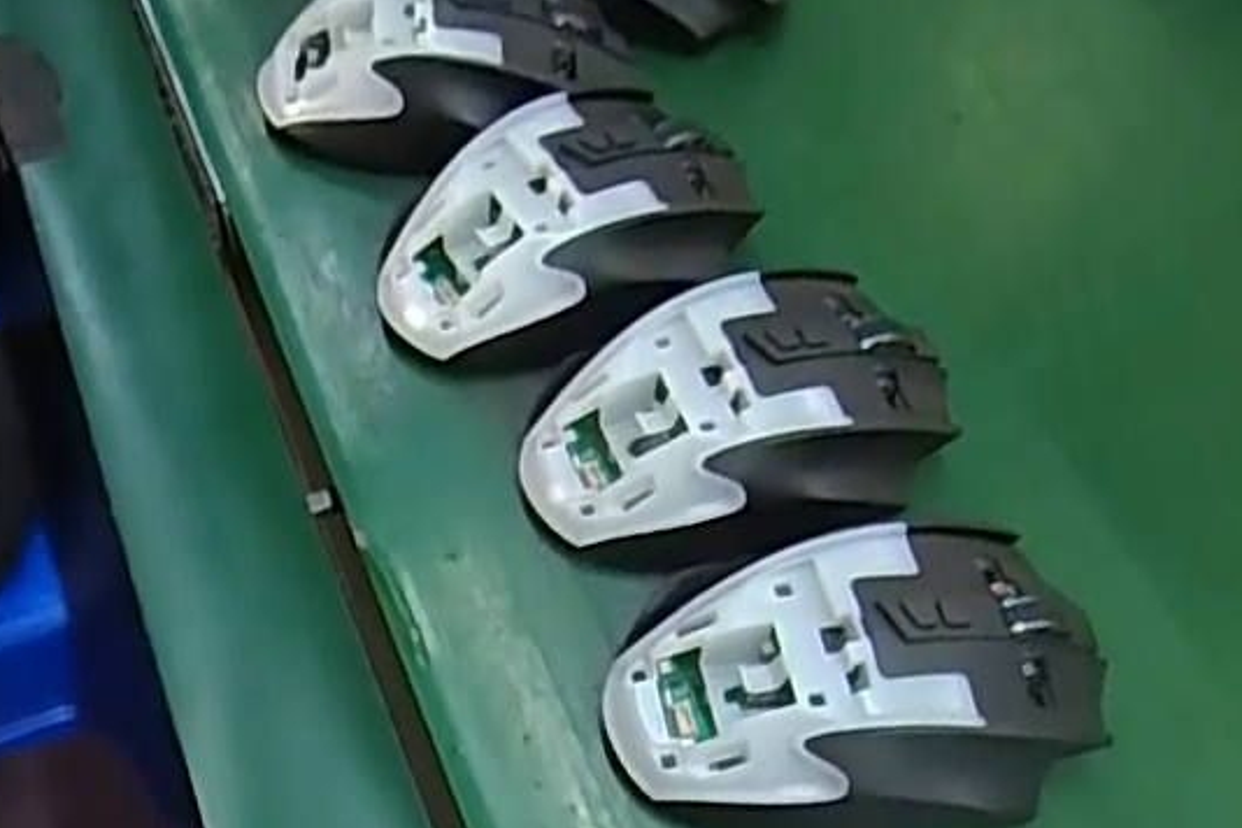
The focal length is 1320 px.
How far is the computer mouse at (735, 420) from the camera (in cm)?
34.9
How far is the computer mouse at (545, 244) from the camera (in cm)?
38.5
